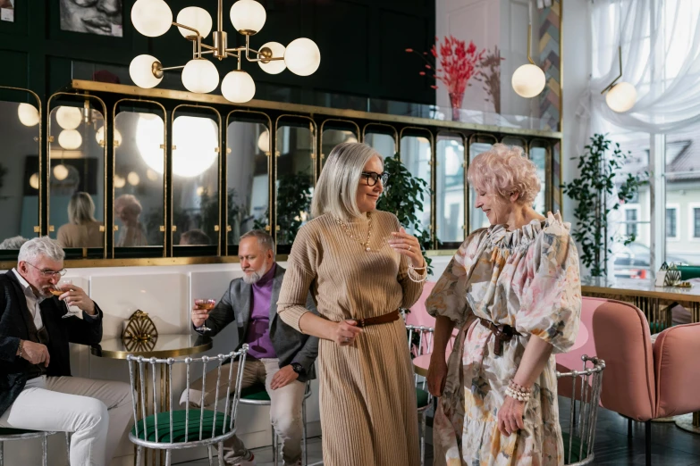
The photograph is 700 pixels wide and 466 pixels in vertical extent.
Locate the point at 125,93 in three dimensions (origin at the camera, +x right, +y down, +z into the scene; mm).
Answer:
(-1414, -882, 4410)

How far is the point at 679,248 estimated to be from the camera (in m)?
6.90

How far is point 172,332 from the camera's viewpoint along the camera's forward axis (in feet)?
14.2

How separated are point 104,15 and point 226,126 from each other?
2016 millimetres

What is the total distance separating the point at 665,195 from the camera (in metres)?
7.04

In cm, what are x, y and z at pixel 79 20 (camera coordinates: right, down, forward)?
(-230, -181, 595)

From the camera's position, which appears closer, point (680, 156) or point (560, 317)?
point (560, 317)

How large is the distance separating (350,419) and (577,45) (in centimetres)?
629

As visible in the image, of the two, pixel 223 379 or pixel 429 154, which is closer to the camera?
pixel 223 379

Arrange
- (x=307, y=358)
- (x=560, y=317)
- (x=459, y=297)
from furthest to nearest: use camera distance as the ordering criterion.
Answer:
(x=307, y=358)
(x=459, y=297)
(x=560, y=317)

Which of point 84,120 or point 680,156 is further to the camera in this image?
point 680,156

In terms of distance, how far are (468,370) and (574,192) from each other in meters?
5.27

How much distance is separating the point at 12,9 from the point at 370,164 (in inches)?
181

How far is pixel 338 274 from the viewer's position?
2.43 m

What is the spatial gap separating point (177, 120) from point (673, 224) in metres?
4.98

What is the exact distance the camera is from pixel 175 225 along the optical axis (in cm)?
477

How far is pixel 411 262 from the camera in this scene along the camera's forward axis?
8.04ft

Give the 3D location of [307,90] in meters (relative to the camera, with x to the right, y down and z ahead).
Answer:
(-0.32, -1.07, 5.25)

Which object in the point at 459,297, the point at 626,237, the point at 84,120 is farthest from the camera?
the point at 626,237

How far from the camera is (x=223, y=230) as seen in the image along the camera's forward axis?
16.2ft

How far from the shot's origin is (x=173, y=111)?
471 cm

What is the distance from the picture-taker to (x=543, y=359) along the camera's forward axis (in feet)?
6.59

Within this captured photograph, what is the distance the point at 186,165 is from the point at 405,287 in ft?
8.78
